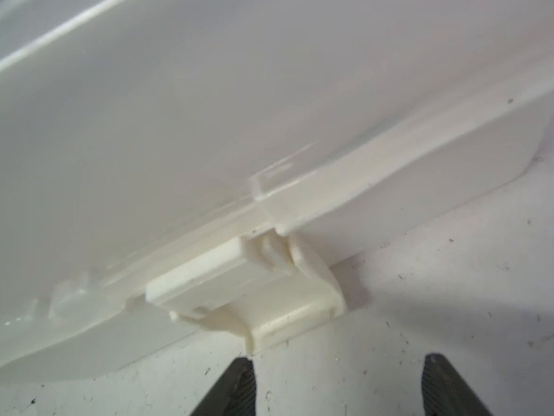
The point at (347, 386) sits 5.1 inches from the camera.
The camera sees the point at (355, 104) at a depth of 2.6 inches.
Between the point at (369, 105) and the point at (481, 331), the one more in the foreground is the point at (369, 105).
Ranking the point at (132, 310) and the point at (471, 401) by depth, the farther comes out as the point at (132, 310).
